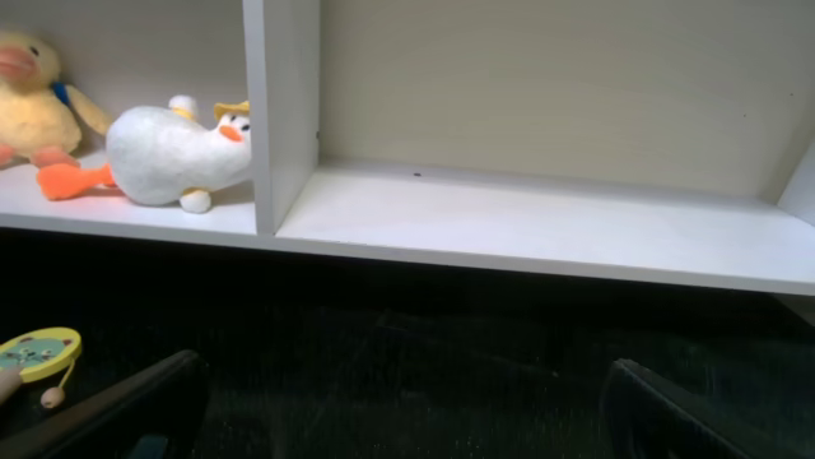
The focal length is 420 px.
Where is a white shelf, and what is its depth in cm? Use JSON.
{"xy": [535, 223], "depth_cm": 37.2}
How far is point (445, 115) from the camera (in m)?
0.459
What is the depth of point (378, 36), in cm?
42.3
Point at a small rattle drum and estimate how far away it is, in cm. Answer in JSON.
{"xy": [37, 353], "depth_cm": 28.3}
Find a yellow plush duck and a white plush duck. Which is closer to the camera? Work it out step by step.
Yellow plush duck: at (36, 109), depth: about 36.0 cm
White plush duck: at (172, 152), depth: about 30.0 cm
Depths: 30.0 < 36.0
Answer: white plush duck
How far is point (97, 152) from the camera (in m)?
0.406
